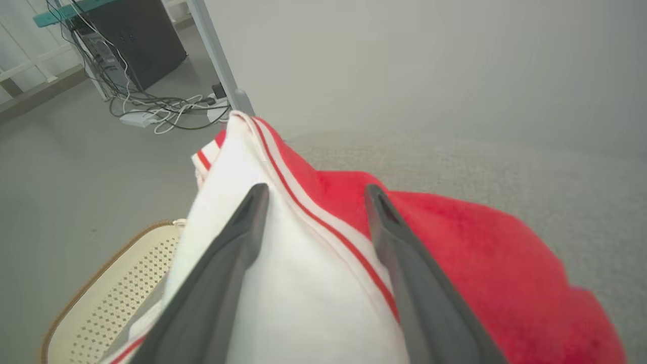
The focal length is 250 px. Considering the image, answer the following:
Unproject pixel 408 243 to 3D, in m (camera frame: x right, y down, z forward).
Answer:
(0.026, 0.021, 0.074)

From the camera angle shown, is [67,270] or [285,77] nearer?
[285,77]

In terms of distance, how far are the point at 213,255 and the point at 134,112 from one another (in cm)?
163.0

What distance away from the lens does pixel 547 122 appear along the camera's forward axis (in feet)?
1.444

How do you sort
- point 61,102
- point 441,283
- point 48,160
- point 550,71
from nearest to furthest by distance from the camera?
point 441,283, point 550,71, point 48,160, point 61,102

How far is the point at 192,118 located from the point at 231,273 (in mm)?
1286

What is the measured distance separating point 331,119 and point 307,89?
98 mm

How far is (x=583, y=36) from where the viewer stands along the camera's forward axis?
1.111ft

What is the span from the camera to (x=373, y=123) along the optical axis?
608mm

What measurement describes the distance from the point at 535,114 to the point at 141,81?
1.847m

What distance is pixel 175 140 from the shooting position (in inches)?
42.75

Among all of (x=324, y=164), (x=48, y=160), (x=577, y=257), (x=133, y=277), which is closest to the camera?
(x=577, y=257)

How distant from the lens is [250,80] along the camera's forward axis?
2.241 feet

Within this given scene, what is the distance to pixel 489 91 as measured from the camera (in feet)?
1.477

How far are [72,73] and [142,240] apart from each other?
2355mm

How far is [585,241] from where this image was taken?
154 millimetres

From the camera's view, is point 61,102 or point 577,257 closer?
point 577,257

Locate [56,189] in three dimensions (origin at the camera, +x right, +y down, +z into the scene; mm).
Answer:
(-1151, 61, 1015)

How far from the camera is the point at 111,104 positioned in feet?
4.912

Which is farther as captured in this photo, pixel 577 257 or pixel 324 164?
pixel 324 164

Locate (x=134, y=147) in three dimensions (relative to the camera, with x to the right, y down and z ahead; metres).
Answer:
(-0.862, -0.126, 1.112)

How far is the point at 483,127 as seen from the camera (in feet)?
1.634

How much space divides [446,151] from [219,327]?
24.7cm
